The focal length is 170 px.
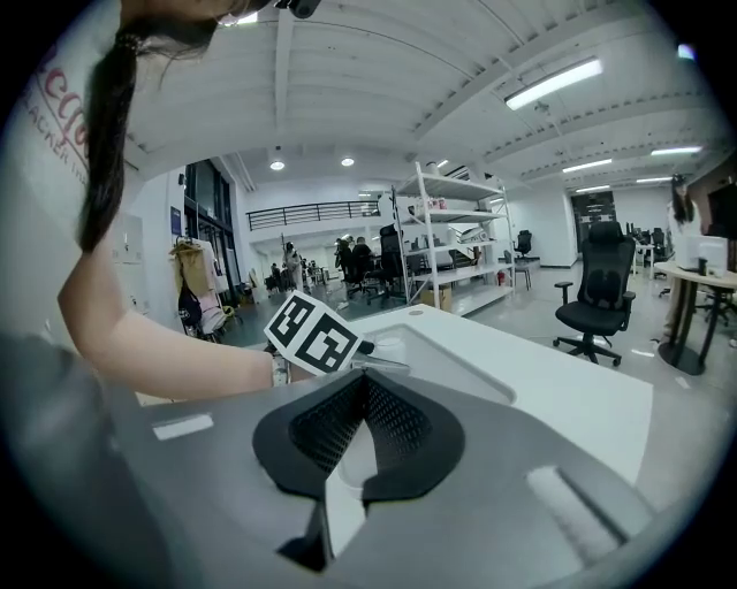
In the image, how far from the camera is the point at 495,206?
419.4 cm

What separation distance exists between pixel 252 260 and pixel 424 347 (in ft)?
22.164

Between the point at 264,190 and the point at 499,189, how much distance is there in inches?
268.47

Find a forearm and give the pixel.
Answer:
(161,344)

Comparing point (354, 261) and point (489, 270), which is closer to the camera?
point (489, 270)

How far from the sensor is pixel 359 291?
347.0 centimetres

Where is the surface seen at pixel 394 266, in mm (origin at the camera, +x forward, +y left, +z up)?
(2347, -342, 348)

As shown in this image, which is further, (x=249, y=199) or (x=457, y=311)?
(x=249, y=199)

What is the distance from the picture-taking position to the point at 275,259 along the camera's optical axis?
221.53 inches

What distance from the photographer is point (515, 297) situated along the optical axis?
2.400m

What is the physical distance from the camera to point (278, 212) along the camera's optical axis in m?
5.295

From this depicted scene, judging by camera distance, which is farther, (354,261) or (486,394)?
(354,261)

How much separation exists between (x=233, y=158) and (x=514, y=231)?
8.529 m

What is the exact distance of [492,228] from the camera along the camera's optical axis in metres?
2.556

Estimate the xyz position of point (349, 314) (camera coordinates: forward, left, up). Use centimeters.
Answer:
(223.1, 25.7, -29.8)

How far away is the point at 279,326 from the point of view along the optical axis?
7.42 inches

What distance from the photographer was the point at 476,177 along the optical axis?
2584mm

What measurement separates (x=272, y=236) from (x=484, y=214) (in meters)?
5.893
